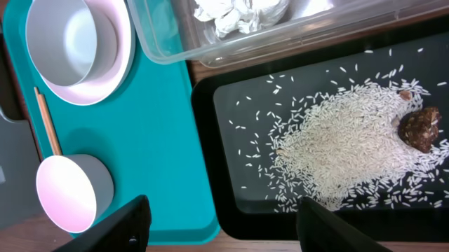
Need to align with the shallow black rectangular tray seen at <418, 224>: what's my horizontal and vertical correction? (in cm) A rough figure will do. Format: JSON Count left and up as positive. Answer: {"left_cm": -19, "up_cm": -11}
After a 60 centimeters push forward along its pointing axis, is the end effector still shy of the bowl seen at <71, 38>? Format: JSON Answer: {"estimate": false}
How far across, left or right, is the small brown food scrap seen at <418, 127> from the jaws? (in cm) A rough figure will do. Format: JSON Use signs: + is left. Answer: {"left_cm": -17}
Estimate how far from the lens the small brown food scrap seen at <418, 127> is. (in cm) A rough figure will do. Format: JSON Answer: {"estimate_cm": 20}
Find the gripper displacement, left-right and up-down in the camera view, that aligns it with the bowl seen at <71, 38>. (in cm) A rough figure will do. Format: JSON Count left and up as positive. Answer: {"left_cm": 22, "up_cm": 5}
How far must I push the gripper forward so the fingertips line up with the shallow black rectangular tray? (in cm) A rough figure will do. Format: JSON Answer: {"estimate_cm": 9}
